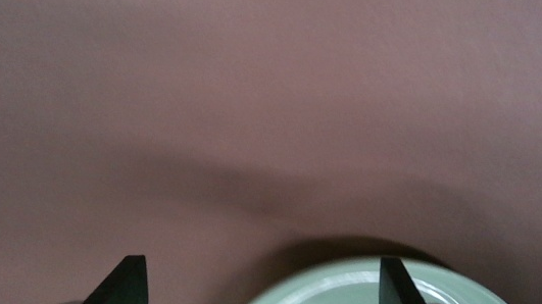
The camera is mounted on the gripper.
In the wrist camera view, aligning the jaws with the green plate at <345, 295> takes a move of 4.4 cm to the right and 4.0 cm down.
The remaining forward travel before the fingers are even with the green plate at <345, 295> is 6.3 cm.
